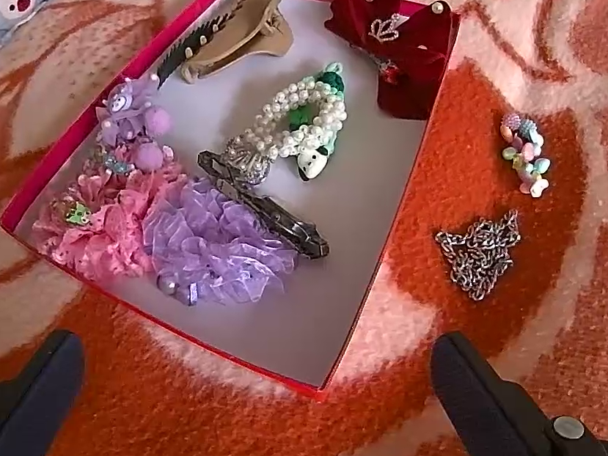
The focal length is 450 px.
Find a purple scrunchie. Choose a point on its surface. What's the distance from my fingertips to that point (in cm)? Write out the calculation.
Where the fingertips would meet: pixel (257, 332), depth ≈ 12.9 cm
Purple scrunchie: pixel (224, 245), depth ≈ 20.5 cm
Ahead = object depth − fingertip depth = 20.5 − 12.9 = 7.6 cm
Right of the fingertips ≈ -1.4 cm
Down from the fingertips ≈ -1.9 cm
Distance = √(ahead² + right² + down²) = √(7.6² + (-1.4)² + (-1.9)²) = 8.0 cm
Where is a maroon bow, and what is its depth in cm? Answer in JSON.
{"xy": [398, 47], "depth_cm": 27.2}
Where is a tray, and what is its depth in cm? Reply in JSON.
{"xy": [312, 315], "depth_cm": 20.6}
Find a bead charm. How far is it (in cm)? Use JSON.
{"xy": [529, 149], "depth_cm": 25.1}
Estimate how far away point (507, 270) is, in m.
0.218
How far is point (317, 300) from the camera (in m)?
0.211
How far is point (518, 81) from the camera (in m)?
0.294
